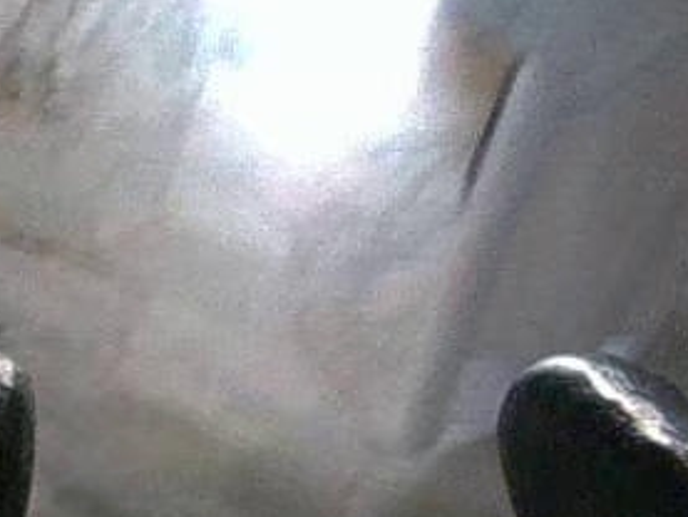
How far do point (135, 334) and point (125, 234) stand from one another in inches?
6.33

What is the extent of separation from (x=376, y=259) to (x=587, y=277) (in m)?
0.33

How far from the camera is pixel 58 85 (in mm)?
1364

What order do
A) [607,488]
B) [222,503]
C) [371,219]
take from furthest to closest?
1. [371,219]
2. [222,503]
3. [607,488]

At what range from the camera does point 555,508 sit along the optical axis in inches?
3.66

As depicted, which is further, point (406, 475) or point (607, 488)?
point (406, 475)

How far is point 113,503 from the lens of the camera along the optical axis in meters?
0.90

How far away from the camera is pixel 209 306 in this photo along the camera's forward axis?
111.5cm

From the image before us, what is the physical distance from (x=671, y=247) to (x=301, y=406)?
0.40 m

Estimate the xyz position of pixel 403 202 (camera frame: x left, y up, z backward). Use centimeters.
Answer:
(-7.4, 7.0, -135.1)

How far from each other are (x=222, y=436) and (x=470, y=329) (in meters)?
0.26

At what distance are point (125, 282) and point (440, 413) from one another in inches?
15.04

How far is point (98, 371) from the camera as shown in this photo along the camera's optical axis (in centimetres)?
100.3

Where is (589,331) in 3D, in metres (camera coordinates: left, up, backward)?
(-0.243, -0.076, -1.050)

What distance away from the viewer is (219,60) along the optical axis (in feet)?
4.95

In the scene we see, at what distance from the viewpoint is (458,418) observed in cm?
107.5

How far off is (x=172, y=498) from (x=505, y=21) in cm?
50.7

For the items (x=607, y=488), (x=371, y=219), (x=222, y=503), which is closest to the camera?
(x=607, y=488)

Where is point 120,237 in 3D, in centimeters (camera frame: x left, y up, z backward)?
(26.1, 2.5, -116.4)

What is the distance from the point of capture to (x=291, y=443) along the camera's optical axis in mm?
999

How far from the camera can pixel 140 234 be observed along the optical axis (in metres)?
1.18

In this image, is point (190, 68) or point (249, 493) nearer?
point (249, 493)
